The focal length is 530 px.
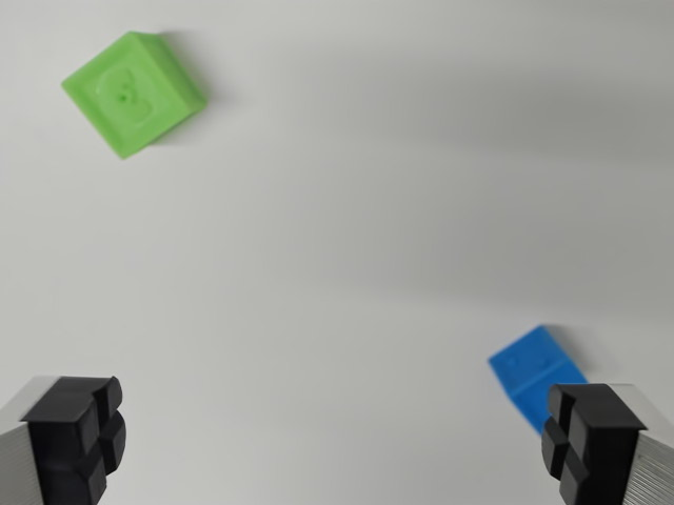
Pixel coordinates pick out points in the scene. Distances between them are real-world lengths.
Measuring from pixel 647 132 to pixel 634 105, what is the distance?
0.073 ft

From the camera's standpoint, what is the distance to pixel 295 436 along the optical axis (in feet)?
1.530

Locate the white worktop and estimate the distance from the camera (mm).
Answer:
[348,230], 404 mm

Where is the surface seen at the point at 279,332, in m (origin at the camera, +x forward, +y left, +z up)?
(0.432, 0.053, -0.064)

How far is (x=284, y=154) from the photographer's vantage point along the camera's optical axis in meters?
0.383

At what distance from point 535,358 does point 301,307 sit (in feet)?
0.607

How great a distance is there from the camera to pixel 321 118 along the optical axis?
1.231 feet

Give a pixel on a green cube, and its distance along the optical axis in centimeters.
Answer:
(131, 93), 32.4 centimeters

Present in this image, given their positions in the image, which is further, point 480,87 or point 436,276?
point 436,276

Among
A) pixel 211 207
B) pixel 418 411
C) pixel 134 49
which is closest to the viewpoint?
pixel 134 49

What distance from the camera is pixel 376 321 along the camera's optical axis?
1.414 ft

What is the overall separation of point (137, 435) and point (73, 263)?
0.161 metres

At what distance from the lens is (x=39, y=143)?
0.376 m

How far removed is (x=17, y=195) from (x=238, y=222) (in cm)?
15.9

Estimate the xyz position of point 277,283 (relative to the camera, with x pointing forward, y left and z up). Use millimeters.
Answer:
(417, 53, -23)

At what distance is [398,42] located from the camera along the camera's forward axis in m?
0.360

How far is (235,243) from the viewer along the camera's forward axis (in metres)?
0.405

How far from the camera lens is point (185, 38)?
1.168 ft

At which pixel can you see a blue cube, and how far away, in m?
(535, 368), 0.401 m

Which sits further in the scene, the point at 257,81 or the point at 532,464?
the point at 532,464
